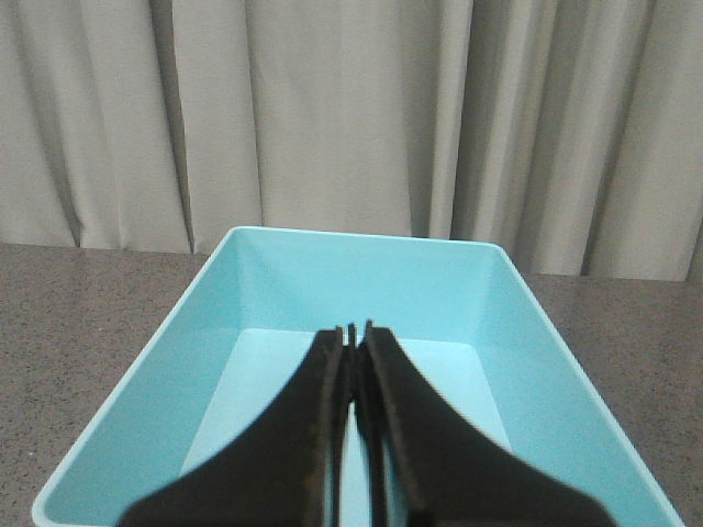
Q: What's the camera depth reading for point column 606, row 489 (mm)? Number only.
A: 247
Q: What's the z-distance of point column 81, row 27 from the camera (mm)? Number only.
A: 589
Q: depth from camera for point column 96, row 37
Give it in mm. Number only.
A: 572
Q: Would you say point column 572, row 32 is behind point column 301, row 418, depth-wise, from the camera's view? (yes/no)
A: Yes
Q: Point column 131, row 125 is how far from the camera (mm)? Number only.
A: 605
Q: How far does the camera sit from point column 656, row 223 (mm)? Number only.
A: 671
